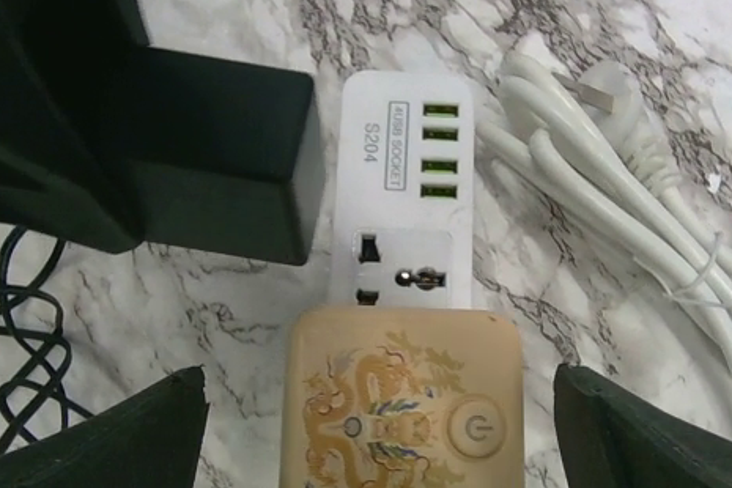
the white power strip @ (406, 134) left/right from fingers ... Right 7mm.
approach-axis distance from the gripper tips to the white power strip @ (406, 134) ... 107mm.
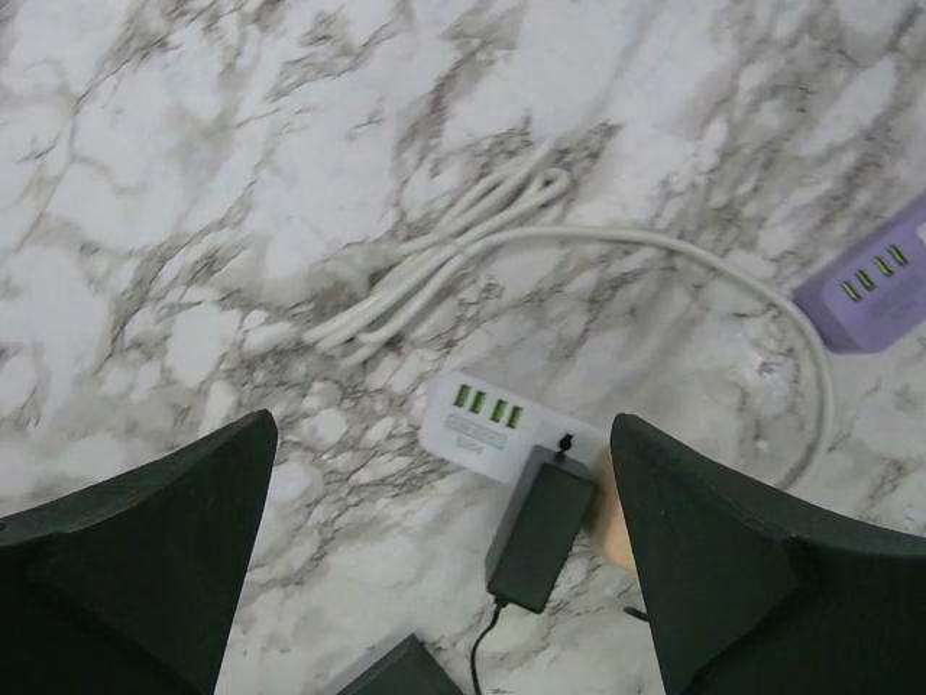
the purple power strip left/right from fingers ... Right 222mm.
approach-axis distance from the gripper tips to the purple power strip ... 136mm.
